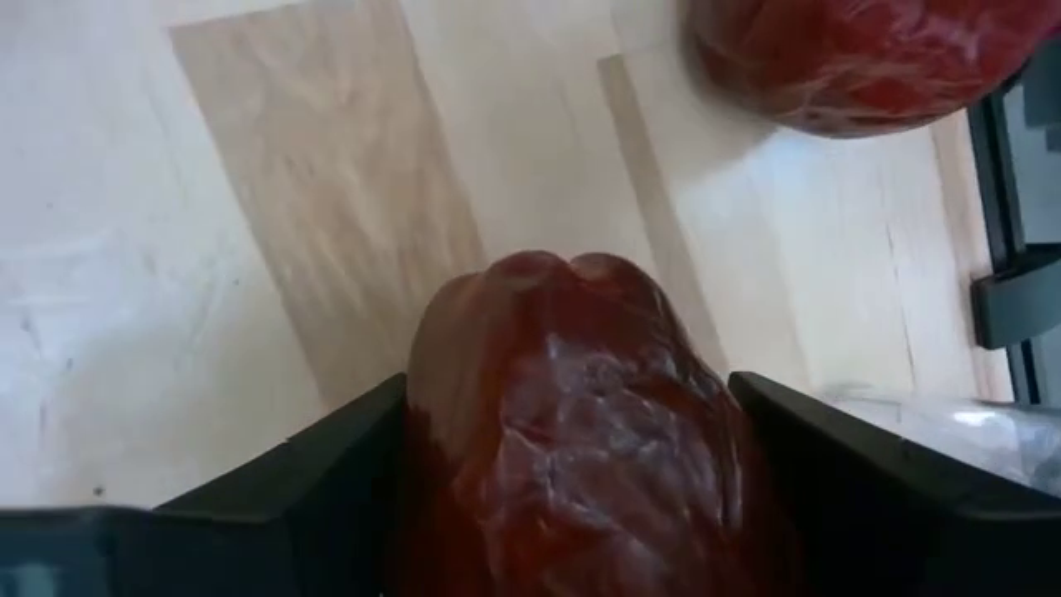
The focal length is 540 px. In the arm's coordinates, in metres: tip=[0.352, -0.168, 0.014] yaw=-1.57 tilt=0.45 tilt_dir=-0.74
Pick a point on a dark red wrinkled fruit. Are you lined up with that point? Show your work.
Dark red wrinkled fruit: at (571, 448)
Where the gripper would land: (583, 397)
Error right in the picture: about -0.017 m
Error up in the picture: about 0.000 m
Picture right, in the arm's axes = (cos(yaw), sin(yaw)) = (cos(-1.57), sin(-1.57)) = (0.001, -1.000)
Picture up, in the arm's axes = (-sin(yaw), cos(yaw)) = (1.000, 0.001)
Move = error right * picture right + error up * picture up = -0.017 * (0.001, -1.000) + 0.000 * (1.000, 0.001) = (0.000, 0.017) m
Goal = tip + move = (0.352, -0.168) + (0.000, 0.017) = (0.352, -0.151) m
Length of the move = sqrt(0.000^2 + 0.017^2) = 0.017 m
Lined up (within 0.02 m)? 0.017 < 0.02, so yes
